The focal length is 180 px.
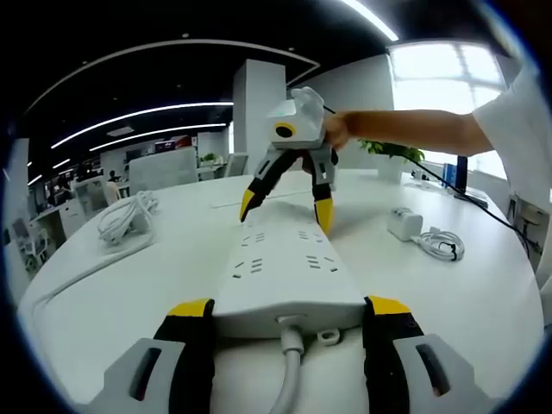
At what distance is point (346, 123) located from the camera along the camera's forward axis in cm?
28.5

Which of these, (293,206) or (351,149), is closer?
(293,206)

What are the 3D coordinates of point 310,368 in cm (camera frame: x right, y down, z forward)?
(1.4, 8.3, 7.2)

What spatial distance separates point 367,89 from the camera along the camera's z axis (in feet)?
6.30

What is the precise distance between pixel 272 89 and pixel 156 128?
12.187ft

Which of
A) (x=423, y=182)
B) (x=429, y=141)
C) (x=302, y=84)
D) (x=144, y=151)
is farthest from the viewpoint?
(x=144, y=151)

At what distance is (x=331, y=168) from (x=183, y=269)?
0.21 meters

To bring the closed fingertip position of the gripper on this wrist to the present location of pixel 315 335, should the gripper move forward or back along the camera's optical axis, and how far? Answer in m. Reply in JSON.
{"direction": "back", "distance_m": 0.031}

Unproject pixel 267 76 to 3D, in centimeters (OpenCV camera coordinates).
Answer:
(-26.2, -222.8, 229.1)

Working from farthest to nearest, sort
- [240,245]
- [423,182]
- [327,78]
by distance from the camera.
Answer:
[327,78], [423,182], [240,245]

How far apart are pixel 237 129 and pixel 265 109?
1.889ft

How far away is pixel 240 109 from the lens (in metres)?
2.50

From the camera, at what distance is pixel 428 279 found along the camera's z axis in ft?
0.41

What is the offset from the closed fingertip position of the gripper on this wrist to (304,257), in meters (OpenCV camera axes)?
(0.016, -0.021, 0.000)

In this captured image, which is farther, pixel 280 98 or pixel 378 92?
pixel 280 98

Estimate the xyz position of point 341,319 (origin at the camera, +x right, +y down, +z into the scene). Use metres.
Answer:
(0.032, 0.057, 0.085)

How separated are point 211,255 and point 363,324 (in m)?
0.17

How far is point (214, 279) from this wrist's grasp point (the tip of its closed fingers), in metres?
0.07

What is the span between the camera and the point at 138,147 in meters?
3.71

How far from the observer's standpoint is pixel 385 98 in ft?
5.76

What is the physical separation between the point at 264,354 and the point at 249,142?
9.026ft

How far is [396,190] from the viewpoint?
0.53 metres

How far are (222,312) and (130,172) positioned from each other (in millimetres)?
1176

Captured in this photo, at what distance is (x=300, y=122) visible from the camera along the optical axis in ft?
0.67

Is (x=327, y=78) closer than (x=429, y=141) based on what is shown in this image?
No

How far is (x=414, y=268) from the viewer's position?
0.15 m

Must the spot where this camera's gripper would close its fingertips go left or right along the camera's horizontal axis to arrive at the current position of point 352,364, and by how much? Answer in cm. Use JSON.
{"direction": "right", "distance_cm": 4.0}
